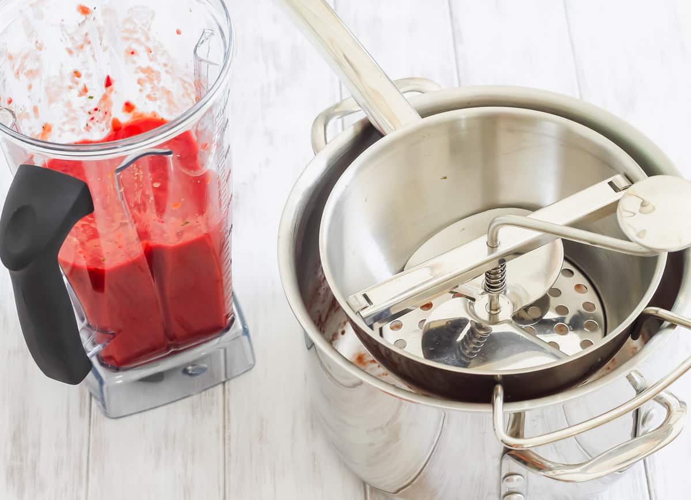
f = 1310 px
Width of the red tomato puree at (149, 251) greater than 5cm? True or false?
True.
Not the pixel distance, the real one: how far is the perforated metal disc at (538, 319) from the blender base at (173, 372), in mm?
275mm.
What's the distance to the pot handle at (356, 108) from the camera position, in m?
0.948m.
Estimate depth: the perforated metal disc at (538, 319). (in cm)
93.0cm.
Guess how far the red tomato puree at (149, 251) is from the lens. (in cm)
89.0cm.
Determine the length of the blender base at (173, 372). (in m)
0.124m.
